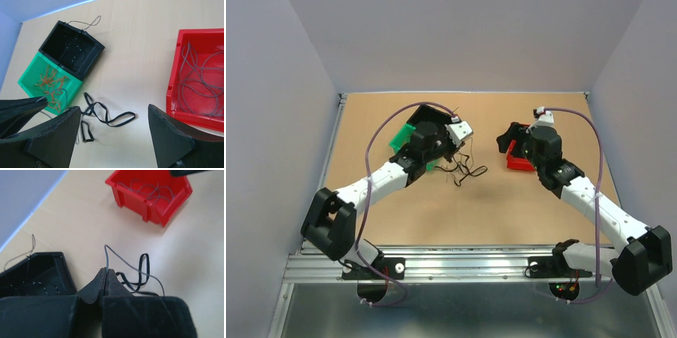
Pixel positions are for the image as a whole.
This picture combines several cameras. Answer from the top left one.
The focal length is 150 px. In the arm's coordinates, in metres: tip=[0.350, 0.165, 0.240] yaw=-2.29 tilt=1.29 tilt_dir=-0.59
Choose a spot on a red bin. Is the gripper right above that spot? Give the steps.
Red bin: at (173, 96)
Going straight down, the gripper lands at: (155, 130)
Gap right in the picture ≈ 0.051 m
Gap up in the picture ≈ 0.057 m
Picture right, in the arm's axes = (cos(yaw), sin(yaw)) = (cos(-2.29), sin(-2.29)) = (-0.659, -0.752)
Picture up, in the arm's axes = (-sin(yaw), cos(yaw)) = (0.752, -0.659)
Move = gap right × picture right + gap up × picture up = 0.051 × (-0.659, -0.752) + 0.057 × (0.752, -0.659) = (0.009, -0.076) m
New position = tip + move = (0.350, 0.165) + (0.009, -0.076) = (0.359, 0.089) m
Length of the move = √(0.009² + (-0.076)²) = 0.077 m
Lined up (within 0.02 m)? 0.077 ≥ 0.02, so no
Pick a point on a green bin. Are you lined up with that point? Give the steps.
Green bin: at (27, 83)
Going straight down, the gripper lands at: (155, 130)
Gap right in the picture ≈ -0.378 m
Gap up in the picture ≈ 0.160 m
Picture right, in the arm's axes = (cos(yaw), sin(yaw)) = (cos(-2.29), sin(-2.29)) = (-0.659, -0.752)
Picture up, in the arm's axes = (-sin(yaw), cos(yaw)) = (0.752, -0.659)
Move = gap right × picture right + gap up × picture up = -0.378 × (-0.659, -0.752) + 0.160 × (0.752, -0.659) = (0.369, 0.179) m
New position = tip + move = (0.350, 0.165) + (0.369, 0.179) = (0.719, 0.344) m
Length of the move = √(0.369² + 0.179²) = 0.410 m
Lined up (within 0.02 m)? 0.410 ≥ 0.02, so no
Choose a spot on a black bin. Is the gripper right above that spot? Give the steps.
Black bin: at (92, 55)
Going straight down, the gripper lands at: (155, 130)
Gap right in the picture ≈ -0.146 m
Gap up in the picture ≈ 0.211 m
Picture right, in the arm's axes = (cos(yaw), sin(yaw)) = (cos(-2.29), sin(-2.29)) = (-0.659, -0.752)
Picture up, in the arm's axes = (-sin(yaw), cos(yaw)) = (0.752, -0.659)
Move = gap right × picture right + gap up × picture up = -0.146 × (-0.659, -0.752) + 0.211 × (0.752, -0.659) = (0.255, -0.029) m
New position = tip + move = (0.350, 0.165) + (0.255, -0.029) = (0.605, 0.136) m
Length of the move = √(0.255² + (-0.029)²) = 0.257 m
Lined up (within 0.02 m)? 0.257 ≥ 0.02, so no
